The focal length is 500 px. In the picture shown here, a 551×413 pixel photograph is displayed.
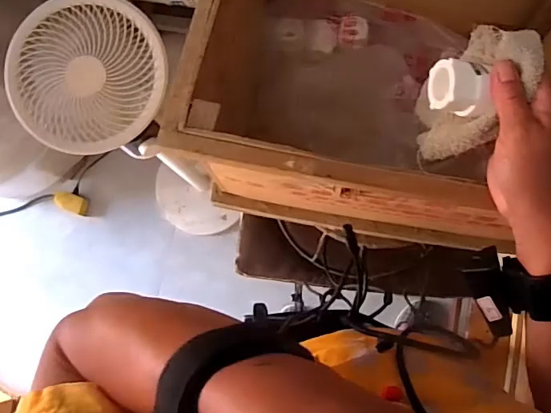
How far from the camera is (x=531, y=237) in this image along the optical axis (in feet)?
1.034

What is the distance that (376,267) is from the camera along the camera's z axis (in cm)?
86.5

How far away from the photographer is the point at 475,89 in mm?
318

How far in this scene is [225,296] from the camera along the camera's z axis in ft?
4.416

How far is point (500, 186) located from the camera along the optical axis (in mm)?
317

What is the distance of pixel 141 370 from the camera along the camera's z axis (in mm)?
212

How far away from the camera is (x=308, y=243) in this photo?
2.914ft

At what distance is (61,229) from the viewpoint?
1377mm
